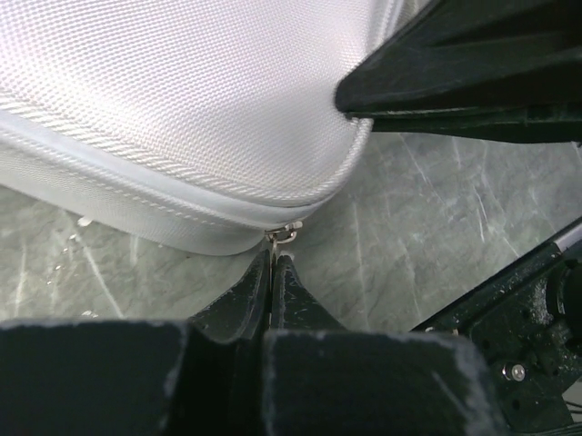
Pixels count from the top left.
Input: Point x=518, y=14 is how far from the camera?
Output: Roughly 105 mm from the viewpoint.
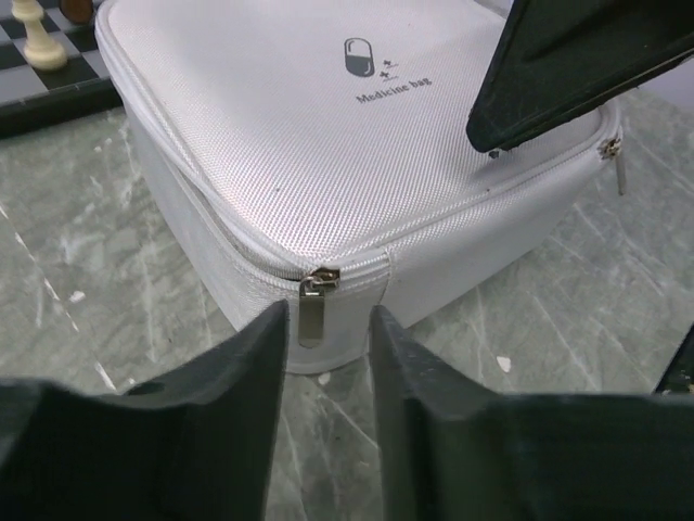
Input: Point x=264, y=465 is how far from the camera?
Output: Roughly 109 mm from the viewpoint.
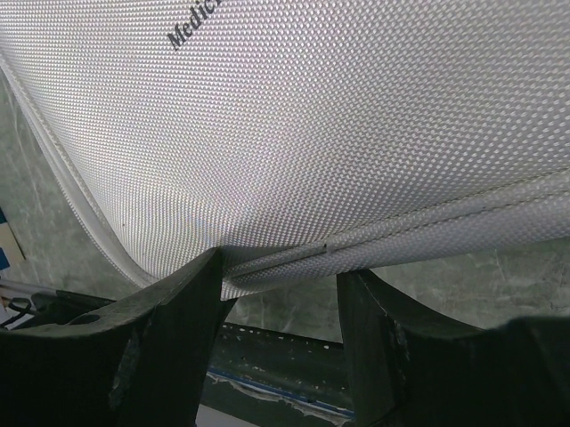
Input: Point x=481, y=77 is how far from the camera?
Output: Roughly 81 mm from the viewpoint.
